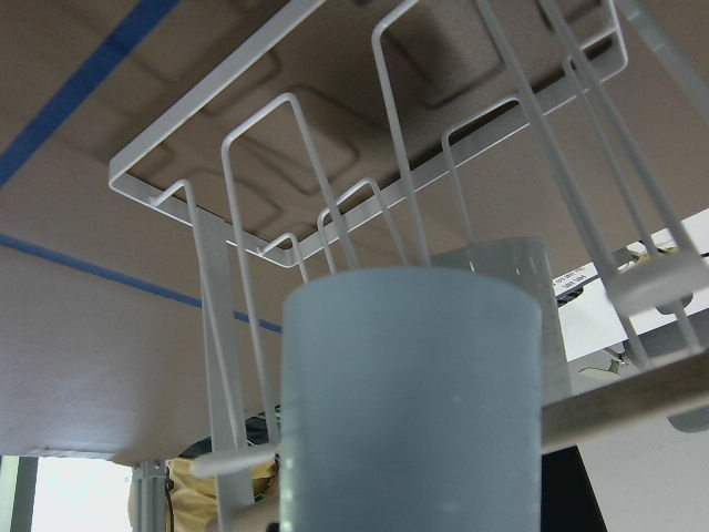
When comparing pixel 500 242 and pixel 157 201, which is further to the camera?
pixel 157 201

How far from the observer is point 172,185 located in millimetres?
261

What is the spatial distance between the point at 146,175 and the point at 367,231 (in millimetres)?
145

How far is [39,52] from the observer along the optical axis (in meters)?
0.200

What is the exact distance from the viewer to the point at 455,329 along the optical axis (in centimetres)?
11.0

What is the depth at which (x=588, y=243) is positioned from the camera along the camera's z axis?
5.19 inches

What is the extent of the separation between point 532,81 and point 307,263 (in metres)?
0.189

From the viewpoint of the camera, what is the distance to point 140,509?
67.3cm

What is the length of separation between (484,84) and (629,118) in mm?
108

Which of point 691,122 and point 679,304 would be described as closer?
point 679,304

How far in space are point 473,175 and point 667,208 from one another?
203mm

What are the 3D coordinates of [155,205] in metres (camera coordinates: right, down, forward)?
(-0.104, -0.031, 0.267)

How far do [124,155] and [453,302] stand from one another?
199 millimetres

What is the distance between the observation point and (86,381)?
0.465 m

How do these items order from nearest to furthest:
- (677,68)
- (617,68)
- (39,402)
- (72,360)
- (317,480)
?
(317,480) < (677,68) < (617,68) < (72,360) < (39,402)

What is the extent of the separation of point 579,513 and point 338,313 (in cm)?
49.3

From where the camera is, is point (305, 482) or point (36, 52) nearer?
point (305, 482)

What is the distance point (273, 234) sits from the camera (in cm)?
33.1

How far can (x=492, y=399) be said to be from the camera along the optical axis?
0.111m

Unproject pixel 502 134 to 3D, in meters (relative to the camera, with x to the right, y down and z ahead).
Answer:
(0.078, -0.069, 0.273)

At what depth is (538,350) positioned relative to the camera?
12.9cm

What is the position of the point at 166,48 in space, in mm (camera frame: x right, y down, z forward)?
(-78, -89, 210)

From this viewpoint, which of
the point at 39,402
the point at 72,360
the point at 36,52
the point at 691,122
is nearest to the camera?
the point at 36,52
